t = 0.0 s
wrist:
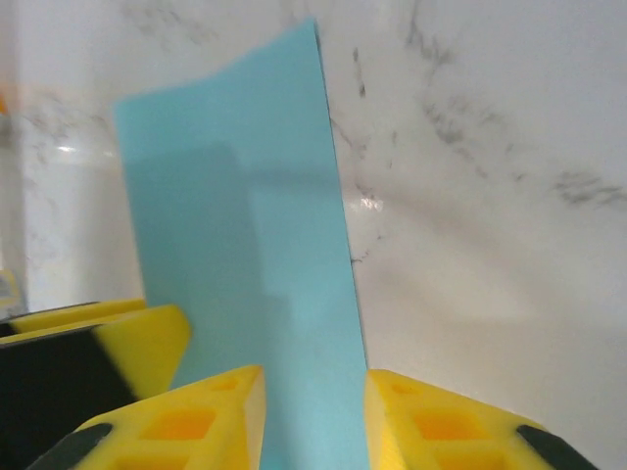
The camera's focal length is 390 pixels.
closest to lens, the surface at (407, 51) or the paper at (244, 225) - The surface at (407, 51)
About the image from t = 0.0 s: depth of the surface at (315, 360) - 0.133 metres
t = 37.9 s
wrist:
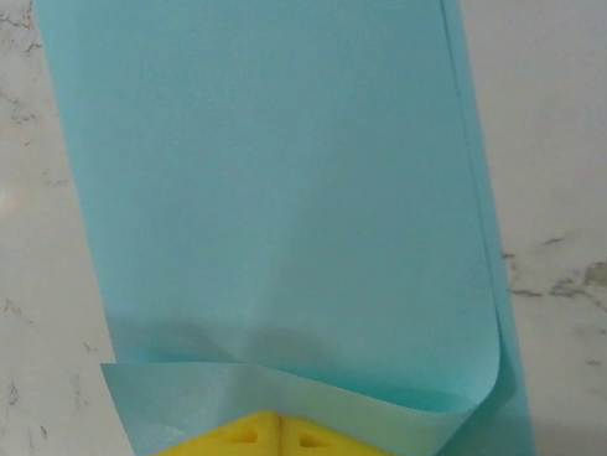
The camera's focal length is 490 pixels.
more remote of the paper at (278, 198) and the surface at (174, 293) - The surface at (174, 293)
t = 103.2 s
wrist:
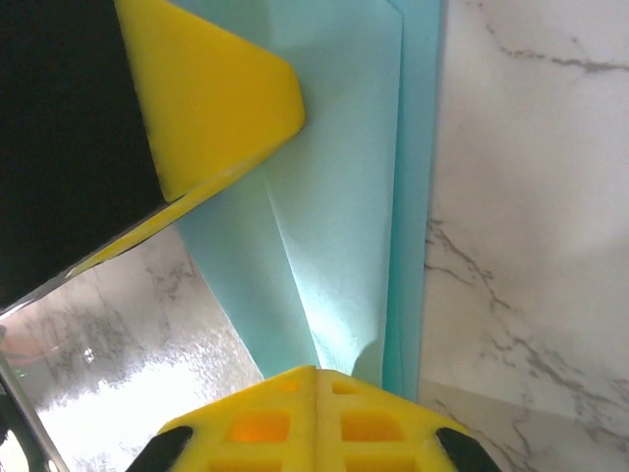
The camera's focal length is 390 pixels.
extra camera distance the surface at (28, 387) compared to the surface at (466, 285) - 0.219 metres
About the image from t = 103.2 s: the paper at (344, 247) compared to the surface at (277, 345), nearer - The paper at (344, 247)
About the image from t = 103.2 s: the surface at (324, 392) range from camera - 0.077 metres
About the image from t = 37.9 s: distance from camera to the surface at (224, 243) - 0.096 metres
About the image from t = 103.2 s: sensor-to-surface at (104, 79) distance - 0.061 metres
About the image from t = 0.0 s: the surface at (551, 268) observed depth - 0.084 metres
